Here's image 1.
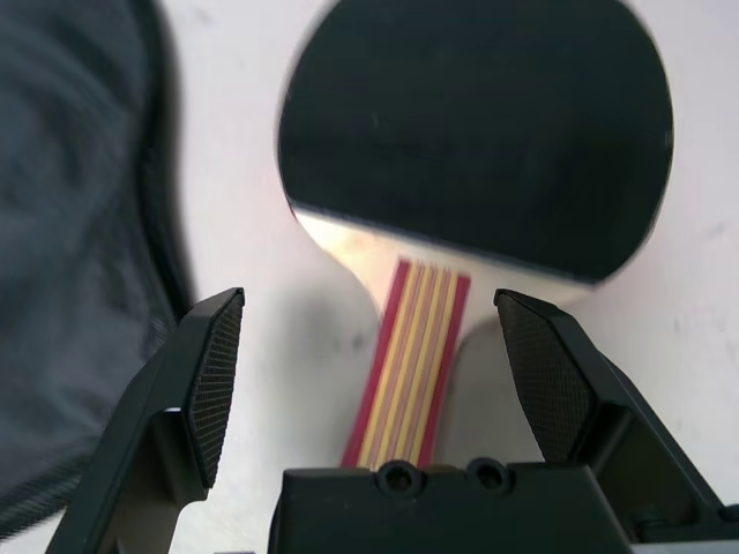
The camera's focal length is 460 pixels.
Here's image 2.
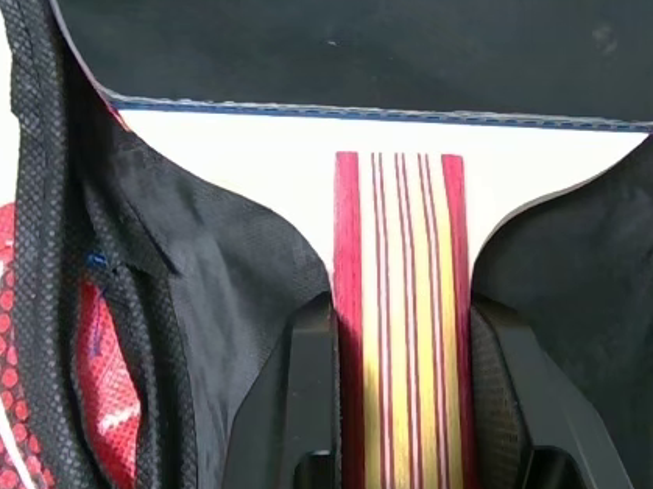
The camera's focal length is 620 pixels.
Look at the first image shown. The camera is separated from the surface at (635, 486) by 8.0 cm.
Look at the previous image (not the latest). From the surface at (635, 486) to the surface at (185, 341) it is 9.1 cm.
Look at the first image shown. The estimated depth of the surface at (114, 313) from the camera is 18.4 cm.
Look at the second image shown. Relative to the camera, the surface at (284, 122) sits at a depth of 13.8 cm.
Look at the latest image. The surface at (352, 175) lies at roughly 13.1 cm from the camera.
